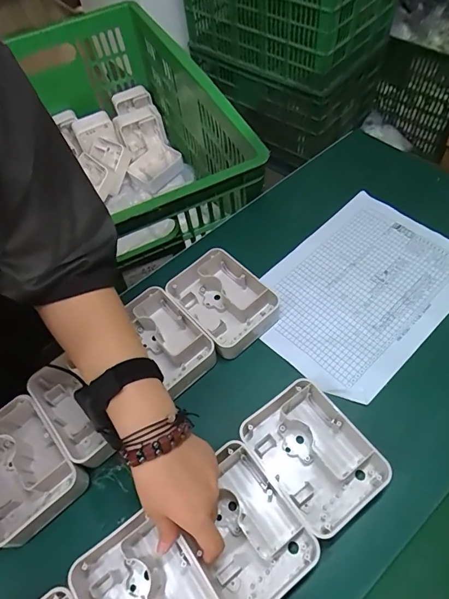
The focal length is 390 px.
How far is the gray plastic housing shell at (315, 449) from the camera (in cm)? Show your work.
Edges: (273, 398), (360, 510)
Physical span ≈ 14.7 cm
Span in the image = √((360 - 273)² + (510 - 398)²) = 142 px
Distance from the camera = focal length × physical span / span in the image = 390 × 14.7 / 142 = 40.4 cm
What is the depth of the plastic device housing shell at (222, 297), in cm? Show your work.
Edges: (194, 261), (258, 337)
Physical span ≈ 13.2 cm
Span in the image = √((258 - 194)² + (337 - 261)²) = 99 px
Distance from the camera = focal length × physical span / span in the image = 390 × 13.2 / 99 = 52.0 cm
